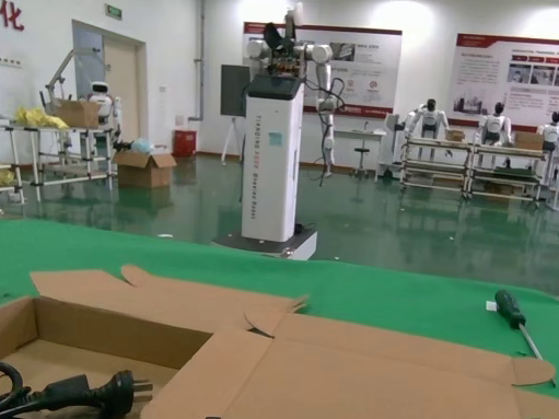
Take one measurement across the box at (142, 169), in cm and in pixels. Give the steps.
Real span ~ 61.4 cm
Edges: (119, 168), (171, 171)
Apparent span = sqrt((171 - 119)**2 + (171 - 168)**2) = 52 px
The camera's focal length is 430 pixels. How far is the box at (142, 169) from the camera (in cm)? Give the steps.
Depth = focal length * real span / apparent span = 430 * 61.4 / 52 = 507.7 cm
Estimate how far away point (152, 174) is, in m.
5.179
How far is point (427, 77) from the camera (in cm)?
643.6
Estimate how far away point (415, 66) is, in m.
6.427
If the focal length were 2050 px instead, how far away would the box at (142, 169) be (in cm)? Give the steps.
Depth = focal length * real span / apparent span = 2050 * 61.4 / 52 = 2420.6 cm
